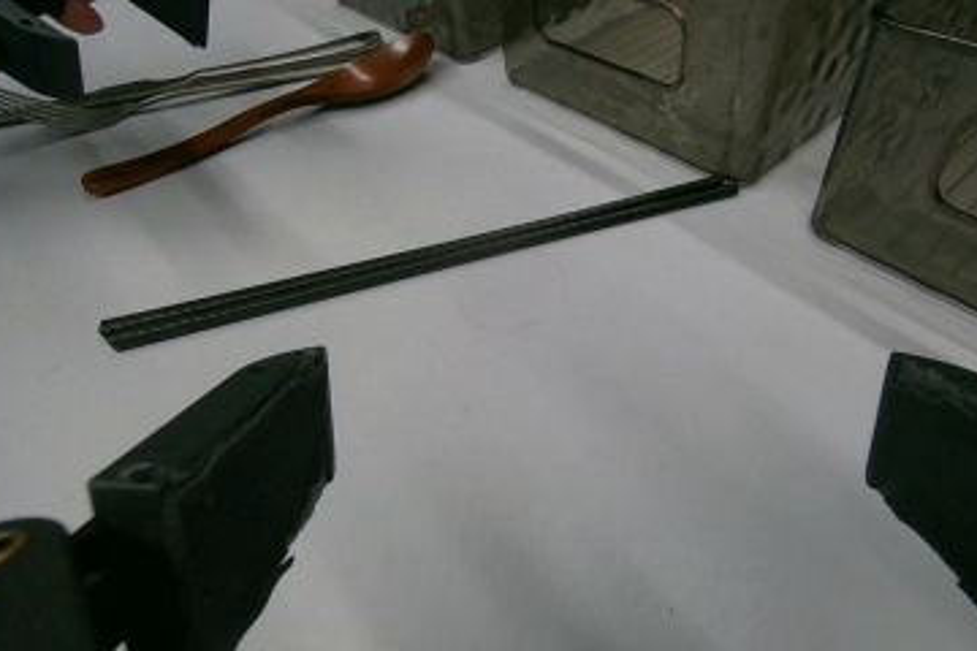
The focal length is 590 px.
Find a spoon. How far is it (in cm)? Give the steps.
Location: (378, 74)
Endpoints: (98, 194), (432, 51)
Apparent span = sqrt((432 - 98)^2 + (194 - 51)^2) = 363 px
Actual span: about 17.5 cm
Distance = focal length * actual span / apparent span = 590 * 17.5 / 363 = 28.4 cm
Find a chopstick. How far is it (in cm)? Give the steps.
Location: (169, 321)
Endpoints: (105, 337), (736, 188)
Apparent span = sqrt((736 - 105)^2 + (337 - 188)^2) = 648 px
Actual span: about 24.4 cm
Distance = focal length * actual span / apparent span = 590 * 24.4 / 648 = 22.2 cm
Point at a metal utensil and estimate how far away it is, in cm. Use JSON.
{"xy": [302, 63], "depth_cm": 34.2}
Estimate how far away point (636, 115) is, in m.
0.254
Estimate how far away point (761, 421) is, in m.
0.170
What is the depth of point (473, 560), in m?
0.152
